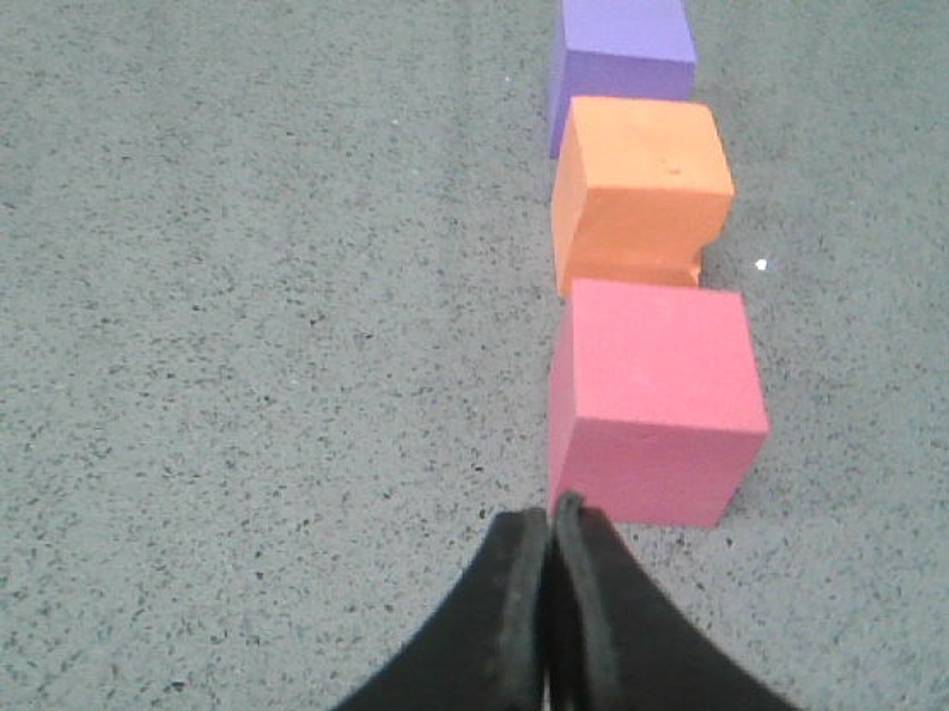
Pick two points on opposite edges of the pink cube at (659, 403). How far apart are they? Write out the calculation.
Real size ≈ 8.1 cm
Endpoints: (648, 522), (670, 287)
Size in pixels = sqrt((670 - 648)^2 + (522 - 287)^2) = 236 px
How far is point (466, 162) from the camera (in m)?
0.41
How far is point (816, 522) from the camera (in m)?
0.30
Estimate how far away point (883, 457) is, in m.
0.33
